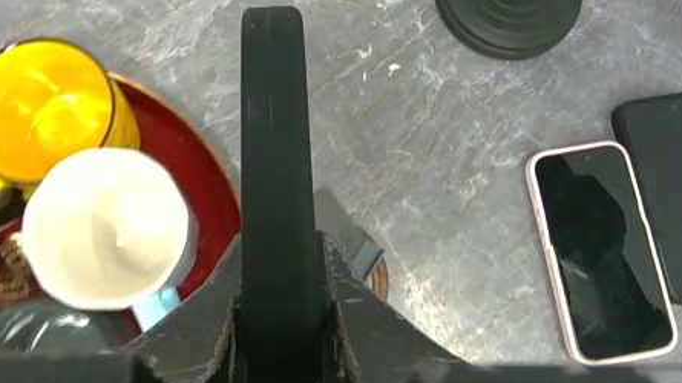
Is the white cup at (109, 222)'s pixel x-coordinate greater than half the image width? no
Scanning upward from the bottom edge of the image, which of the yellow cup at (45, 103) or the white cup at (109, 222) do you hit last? the yellow cup
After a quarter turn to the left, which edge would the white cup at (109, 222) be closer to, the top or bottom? bottom
